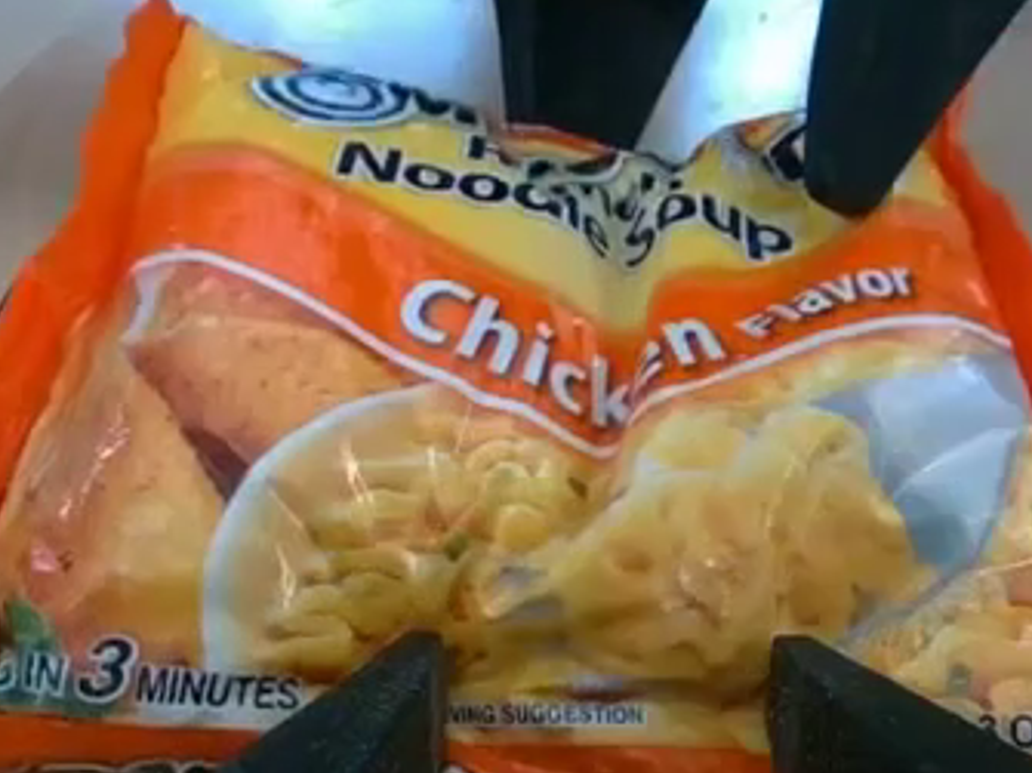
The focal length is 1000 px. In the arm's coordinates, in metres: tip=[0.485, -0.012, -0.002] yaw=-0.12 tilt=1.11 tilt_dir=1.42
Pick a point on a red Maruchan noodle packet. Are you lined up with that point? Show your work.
Red Maruchan noodle packet: at (442, 371)
Going straight down, the gripper lands at: (600, 673)
Gap right in the image ≈ -0.019 m
Gap up in the image ≈ 0.026 m
Image right, in the arm's axes = (cos(yaw), sin(yaw)) = (cos(-0.12), sin(-0.12)) = (0.993, -0.120)
Image up, in the arm's axes = (-sin(yaw), cos(yaw)) = (0.120, 0.993)
Move = gap right * image right + gap up * image up = -0.019 * (0.993, -0.120) + 0.026 * (0.120, 0.993) = (-0.016, 0.028) m
Goal = tip + move = (0.485, -0.012) + (-0.016, 0.028) = (0.469, 0.016) m
Distance to move = sqrt((-0.016)^2 + 0.028^2) = 0.032 m
Lined up (within 0.02 m)? 0.032 >= 0.02, so no
